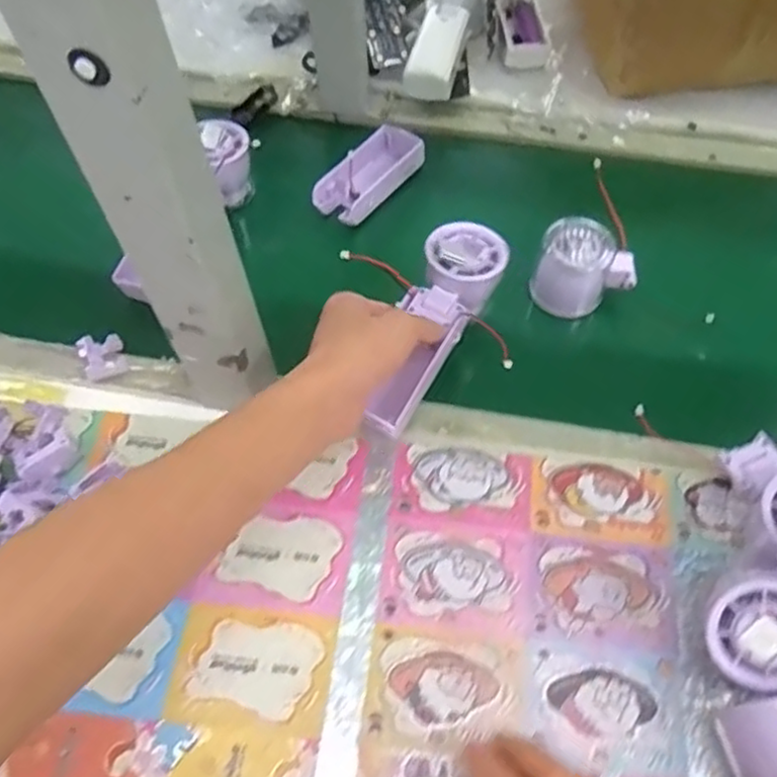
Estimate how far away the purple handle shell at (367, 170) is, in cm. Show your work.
Edges: (324, 215), (412, 133)
True span ~ 10.6 cm
Apparent span = sqrt((412 - 324)**2 + (215 - 133)**2) = 120 px
Focal length ~ 700 px
Distance from the camera = focal length * true span / apparent span = 700 * 10.6 / 120 = 61.8 cm
